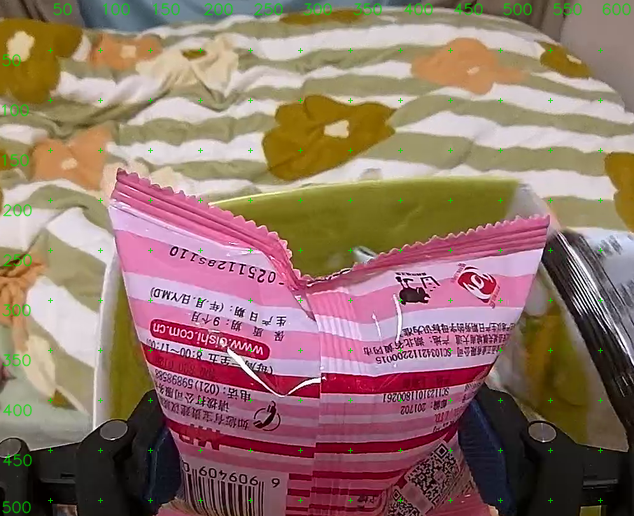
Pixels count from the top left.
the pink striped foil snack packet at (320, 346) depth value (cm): 8
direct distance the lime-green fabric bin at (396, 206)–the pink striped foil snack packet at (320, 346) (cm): 18
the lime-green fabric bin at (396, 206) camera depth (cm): 24
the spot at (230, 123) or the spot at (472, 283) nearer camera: spot at (472, 283)
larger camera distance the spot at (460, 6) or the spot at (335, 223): spot at (460, 6)
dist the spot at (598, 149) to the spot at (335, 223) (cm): 78
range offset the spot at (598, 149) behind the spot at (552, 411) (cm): 47
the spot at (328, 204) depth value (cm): 23
